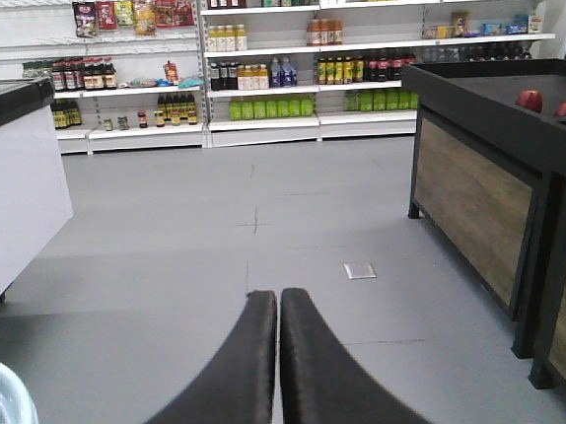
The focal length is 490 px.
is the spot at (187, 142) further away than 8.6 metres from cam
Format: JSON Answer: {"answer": false}
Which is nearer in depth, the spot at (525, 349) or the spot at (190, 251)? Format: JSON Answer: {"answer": "spot at (525, 349)"}
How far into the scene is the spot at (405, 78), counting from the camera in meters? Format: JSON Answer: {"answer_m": 2.23}
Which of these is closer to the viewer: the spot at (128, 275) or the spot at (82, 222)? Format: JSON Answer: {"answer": "spot at (128, 275)"}
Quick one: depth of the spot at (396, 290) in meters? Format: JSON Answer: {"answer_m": 1.91}
